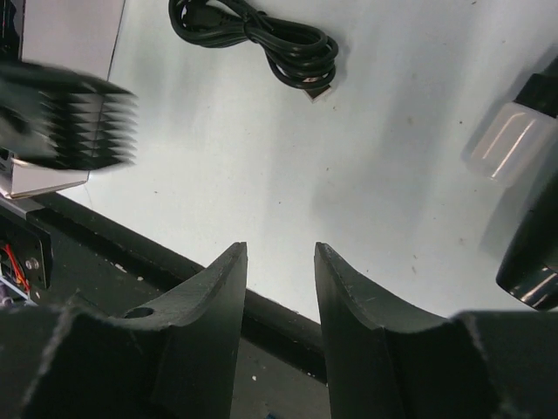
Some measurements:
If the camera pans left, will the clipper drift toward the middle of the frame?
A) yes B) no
B
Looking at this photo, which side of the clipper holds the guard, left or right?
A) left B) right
A
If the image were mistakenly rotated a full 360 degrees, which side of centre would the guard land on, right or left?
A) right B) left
B
